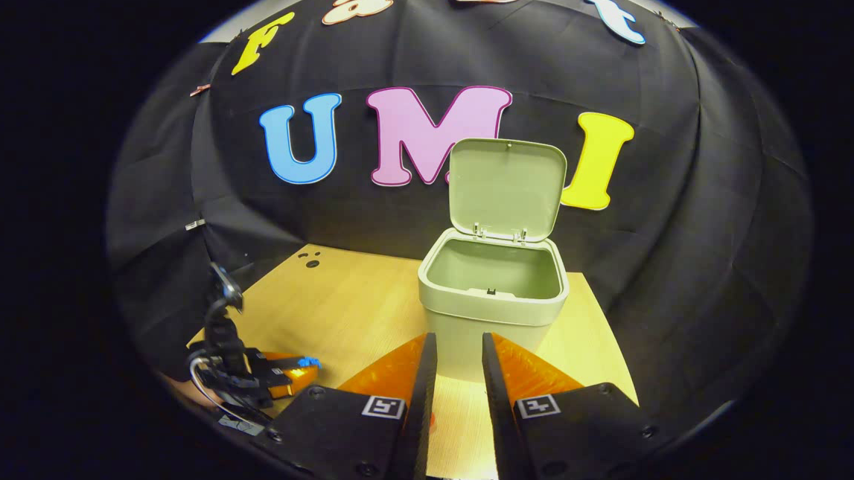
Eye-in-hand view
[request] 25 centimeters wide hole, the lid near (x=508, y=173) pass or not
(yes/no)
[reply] yes
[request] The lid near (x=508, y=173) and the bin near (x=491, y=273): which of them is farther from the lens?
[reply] Checking the lid near (x=508, y=173) against the bin near (x=491, y=273), the farther from the camera turns out to be the bin.
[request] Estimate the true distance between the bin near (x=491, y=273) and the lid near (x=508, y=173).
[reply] Measured point to point, the bin near (x=491, y=273) and the lid near (x=508, y=173) are 23.3 centimeters apart.
